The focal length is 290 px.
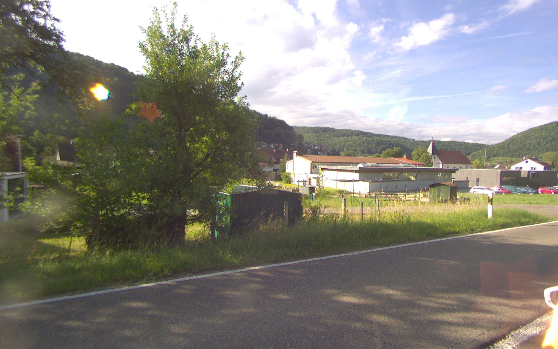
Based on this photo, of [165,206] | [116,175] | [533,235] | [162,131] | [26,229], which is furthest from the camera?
[26,229]

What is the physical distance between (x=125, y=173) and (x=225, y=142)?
279 centimetres

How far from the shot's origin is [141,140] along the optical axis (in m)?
5.77

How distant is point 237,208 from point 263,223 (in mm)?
1052

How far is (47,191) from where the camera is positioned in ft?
18.5

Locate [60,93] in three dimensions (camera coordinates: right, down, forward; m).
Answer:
(-5.63, -2.04, 7.30)

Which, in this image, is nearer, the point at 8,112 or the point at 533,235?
the point at 533,235

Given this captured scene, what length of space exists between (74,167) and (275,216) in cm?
487

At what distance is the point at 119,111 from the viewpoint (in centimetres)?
629

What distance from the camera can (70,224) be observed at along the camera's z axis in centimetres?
652

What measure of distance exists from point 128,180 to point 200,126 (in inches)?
86.1

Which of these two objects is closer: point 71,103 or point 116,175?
point 116,175

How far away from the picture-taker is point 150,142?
5.81 m

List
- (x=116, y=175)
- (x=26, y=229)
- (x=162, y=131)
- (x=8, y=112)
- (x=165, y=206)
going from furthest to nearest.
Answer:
(x=26, y=229) → (x=8, y=112) → (x=162, y=131) → (x=165, y=206) → (x=116, y=175)

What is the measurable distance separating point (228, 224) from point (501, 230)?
7.77 metres

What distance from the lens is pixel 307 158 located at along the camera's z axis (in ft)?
244

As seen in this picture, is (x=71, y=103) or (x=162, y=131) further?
(x=71, y=103)

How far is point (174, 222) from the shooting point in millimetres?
8083

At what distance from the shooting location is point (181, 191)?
5.62 meters

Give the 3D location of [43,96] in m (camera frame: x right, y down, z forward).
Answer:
(-5.69, -1.83, 6.85)

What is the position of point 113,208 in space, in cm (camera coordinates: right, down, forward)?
(-378, 70, 646)

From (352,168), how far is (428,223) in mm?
52201

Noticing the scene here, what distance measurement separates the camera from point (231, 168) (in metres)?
6.08
